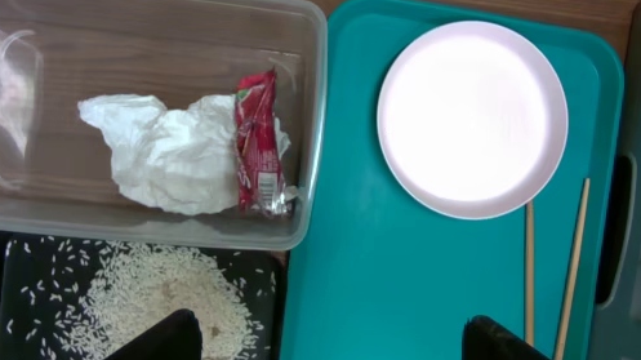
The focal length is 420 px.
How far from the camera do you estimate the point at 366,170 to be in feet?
1.338

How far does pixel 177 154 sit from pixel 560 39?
0.387 meters

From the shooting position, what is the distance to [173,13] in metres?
0.342

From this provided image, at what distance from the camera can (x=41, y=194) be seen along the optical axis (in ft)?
1.292

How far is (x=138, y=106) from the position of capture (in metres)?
0.385

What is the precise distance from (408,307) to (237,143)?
227 millimetres

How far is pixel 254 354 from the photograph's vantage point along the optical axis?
399 millimetres

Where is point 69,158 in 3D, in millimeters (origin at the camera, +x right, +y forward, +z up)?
(-233, 395, 20)

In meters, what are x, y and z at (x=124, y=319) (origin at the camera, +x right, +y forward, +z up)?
(-0.183, 0.395, -0.130)

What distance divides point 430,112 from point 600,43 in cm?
18.8

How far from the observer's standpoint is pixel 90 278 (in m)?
0.394

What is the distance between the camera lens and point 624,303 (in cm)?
37.5

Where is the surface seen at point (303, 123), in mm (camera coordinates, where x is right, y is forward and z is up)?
(-15, 395, 53)

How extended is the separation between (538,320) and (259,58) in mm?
379

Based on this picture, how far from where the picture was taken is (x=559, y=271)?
16.36 inches

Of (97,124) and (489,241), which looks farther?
(489,241)

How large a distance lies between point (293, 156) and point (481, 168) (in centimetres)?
18.5

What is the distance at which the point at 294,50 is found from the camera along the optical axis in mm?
391

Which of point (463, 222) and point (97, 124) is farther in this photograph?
point (463, 222)

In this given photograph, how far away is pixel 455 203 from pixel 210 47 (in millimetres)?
275
